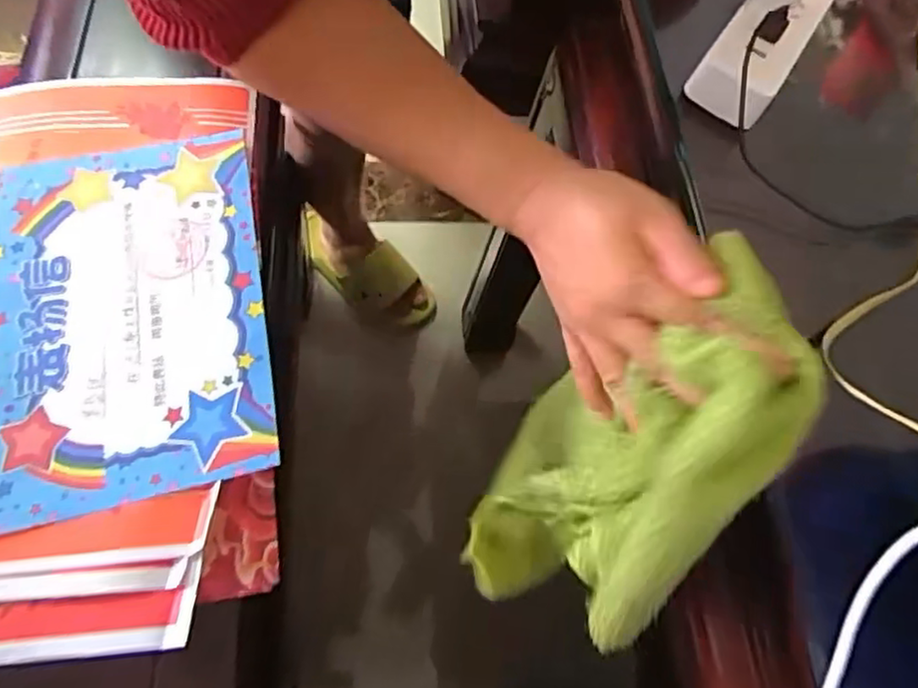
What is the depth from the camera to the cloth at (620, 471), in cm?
32.2
